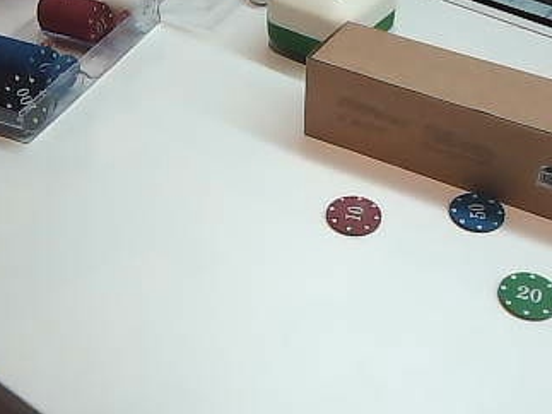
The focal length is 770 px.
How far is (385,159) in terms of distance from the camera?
1.897 ft

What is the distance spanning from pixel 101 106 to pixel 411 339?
12.71 inches

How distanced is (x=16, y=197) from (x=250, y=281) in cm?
18.3

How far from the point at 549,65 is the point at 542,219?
8.02 inches

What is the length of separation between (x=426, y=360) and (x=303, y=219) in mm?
138

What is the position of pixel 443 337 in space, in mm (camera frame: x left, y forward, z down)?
(-101, 458, 78)

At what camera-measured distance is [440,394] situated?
0.43 m

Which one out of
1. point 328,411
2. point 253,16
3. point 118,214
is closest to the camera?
point 328,411

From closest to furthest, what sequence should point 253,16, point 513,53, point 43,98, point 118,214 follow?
point 118,214, point 43,98, point 513,53, point 253,16

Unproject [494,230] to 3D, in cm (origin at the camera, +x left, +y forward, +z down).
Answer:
(-15.0, 52.6, 1.6)

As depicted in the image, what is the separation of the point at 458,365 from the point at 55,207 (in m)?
0.29

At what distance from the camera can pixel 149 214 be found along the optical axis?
0.54 meters

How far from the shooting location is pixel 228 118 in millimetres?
621

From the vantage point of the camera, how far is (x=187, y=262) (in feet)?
1.66

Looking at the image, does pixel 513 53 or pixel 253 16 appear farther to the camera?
pixel 253 16

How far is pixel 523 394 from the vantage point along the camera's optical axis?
16.84 inches

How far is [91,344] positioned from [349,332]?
0.499ft

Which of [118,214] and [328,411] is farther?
[118,214]

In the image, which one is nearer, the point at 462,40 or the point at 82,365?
the point at 82,365

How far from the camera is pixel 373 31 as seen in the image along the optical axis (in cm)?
59.0

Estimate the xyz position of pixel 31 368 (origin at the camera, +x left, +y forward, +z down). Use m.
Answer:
(0.138, 0.445, 0.092)

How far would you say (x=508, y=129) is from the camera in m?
0.51

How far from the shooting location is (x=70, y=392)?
0.43m
